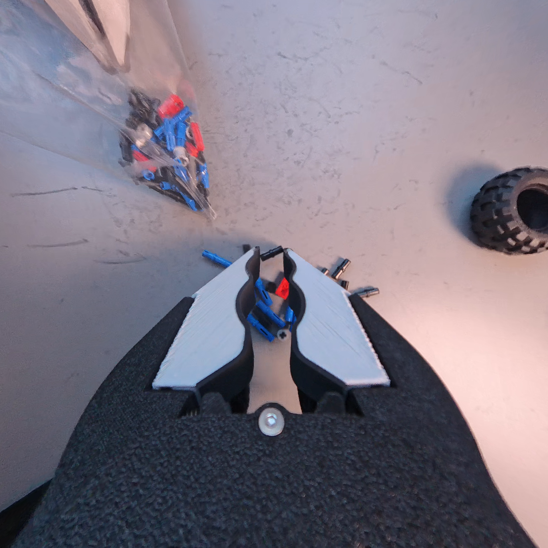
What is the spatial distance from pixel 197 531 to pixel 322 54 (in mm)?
243

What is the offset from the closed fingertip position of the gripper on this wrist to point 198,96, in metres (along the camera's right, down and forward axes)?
(-0.053, -0.111, 0.010)

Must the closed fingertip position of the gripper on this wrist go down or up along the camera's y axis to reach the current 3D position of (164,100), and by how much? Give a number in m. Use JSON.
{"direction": "up", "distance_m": 0.090}

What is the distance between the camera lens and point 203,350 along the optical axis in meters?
0.072

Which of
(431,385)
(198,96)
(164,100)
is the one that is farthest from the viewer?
(198,96)

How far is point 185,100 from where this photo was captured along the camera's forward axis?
0.527 feet

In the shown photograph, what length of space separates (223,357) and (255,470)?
0.101 feet

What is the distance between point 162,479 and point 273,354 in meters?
0.118

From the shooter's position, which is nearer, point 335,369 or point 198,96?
point 335,369

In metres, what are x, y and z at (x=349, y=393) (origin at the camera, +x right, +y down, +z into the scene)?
(0.020, 0.032, 0.062)

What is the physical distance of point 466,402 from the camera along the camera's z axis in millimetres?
160

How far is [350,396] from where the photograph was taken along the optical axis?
0.062 metres

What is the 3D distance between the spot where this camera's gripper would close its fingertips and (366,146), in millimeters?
102

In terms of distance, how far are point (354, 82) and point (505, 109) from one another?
11.3 cm

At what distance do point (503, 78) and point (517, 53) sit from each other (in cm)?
2.2

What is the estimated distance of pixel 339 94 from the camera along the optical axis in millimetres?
166

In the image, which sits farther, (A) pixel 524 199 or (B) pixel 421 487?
(A) pixel 524 199

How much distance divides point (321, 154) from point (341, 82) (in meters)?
0.055

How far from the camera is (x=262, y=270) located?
0.524 feet

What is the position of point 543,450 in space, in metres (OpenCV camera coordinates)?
(0.188, 0.123, 0.160)

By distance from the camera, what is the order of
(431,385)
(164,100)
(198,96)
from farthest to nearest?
(198,96) → (164,100) → (431,385)

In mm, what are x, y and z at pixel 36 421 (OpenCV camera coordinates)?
(-155, 96, 150)

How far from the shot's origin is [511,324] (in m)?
0.163

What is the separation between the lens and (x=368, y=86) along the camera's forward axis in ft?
0.546

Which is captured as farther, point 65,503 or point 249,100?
point 249,100

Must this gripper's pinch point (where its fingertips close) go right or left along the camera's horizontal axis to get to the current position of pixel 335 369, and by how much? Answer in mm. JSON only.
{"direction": "right", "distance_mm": 18}

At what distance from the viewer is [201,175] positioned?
5.89 inches
